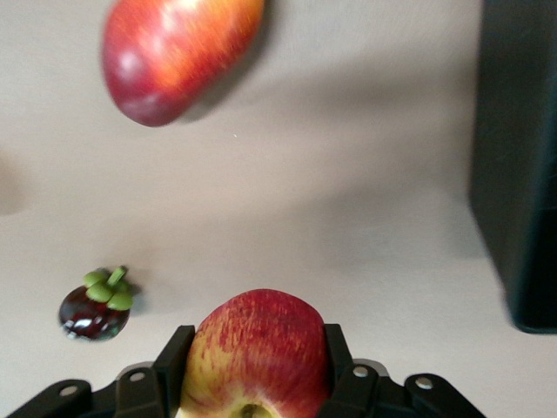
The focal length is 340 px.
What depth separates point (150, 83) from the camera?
0.177 m

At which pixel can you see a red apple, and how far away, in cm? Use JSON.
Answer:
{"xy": [261, 366], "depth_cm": 12.8}

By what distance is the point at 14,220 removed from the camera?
32.4 cm

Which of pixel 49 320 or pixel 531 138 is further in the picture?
pixel 49 320

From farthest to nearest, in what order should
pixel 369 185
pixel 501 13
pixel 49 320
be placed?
pixel 49 320 > pixel 369 185 > pixel 501 13

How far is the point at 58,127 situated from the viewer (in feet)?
0.862

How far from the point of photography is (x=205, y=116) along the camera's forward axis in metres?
0.240

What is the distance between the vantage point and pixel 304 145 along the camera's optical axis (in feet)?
0.787

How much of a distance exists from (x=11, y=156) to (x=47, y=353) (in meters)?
0.292

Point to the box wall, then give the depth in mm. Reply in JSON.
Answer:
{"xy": [518, 174], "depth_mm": 142}

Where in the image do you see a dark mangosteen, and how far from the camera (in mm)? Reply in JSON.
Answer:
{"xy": [96, 310], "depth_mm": 306}

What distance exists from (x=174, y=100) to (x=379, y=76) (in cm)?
12.5

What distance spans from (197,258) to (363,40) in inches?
8.69

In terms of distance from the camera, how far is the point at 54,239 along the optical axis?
32.9cm

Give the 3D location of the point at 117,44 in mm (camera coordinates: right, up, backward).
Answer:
(-83, 86, -171)

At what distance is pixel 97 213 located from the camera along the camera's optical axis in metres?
0.303

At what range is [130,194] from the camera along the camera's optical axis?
0.286 m

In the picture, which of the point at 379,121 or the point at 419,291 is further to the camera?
the point at 419,291

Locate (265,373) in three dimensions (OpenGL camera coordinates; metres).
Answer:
(-0.006, -0.060, -0.127)

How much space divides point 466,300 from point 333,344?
205mm
